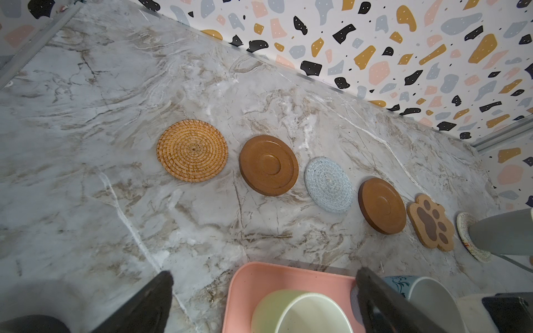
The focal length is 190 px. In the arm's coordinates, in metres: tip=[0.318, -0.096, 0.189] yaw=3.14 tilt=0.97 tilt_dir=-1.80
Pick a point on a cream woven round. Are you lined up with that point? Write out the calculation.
Cream woven round: at (191, 143)
Spot straight below the gripper: (217, 280)
Offset right in the image ≈ -0.062 m
Offset up in the image ≈ 0.185 m
Image right, in the arm's axes = (cos(yaw), sin(yaw)) = (cos(3.14), sin(3.14)) = (-1.000, 0.002)
Image up, in the arm's axes = (-sin(yaw), cos(yaw)) = (-0.002, -1.000)
Move = offset right × image right + offset up × image up = -0.062 × (-1.000, 0.002) + 0.185 × (-0.002, -1.000) = (0.062, -0.185) m
Target = tip + move = (0.318, -0.096) + (0.062, -0.185) = (0.380, -0.281) m
Distance to move = √(0.062² + (-0.185)²) = 0.195 m
Lined up (within 0.02 m)? 0.195 ≥ 0.02, so no
